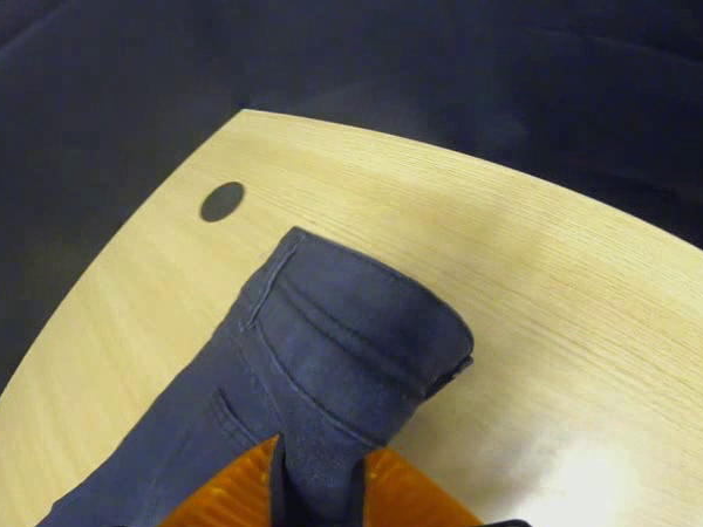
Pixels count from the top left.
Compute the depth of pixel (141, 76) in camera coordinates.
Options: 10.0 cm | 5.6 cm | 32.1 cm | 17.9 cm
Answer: 32.1 cm
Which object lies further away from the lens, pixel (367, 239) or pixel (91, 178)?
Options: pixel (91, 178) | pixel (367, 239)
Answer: pixel (91, 178)
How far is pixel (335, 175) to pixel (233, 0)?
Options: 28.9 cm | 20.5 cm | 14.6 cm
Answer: 28.9 cm
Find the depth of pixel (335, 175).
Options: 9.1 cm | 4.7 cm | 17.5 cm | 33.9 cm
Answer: 33.9 cm
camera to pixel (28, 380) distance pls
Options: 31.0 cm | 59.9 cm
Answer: 31.0 cm
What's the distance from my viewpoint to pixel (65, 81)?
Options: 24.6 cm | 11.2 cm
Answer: 24.6 cm
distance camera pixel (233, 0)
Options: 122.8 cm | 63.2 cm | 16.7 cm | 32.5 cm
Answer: 32.5 cm
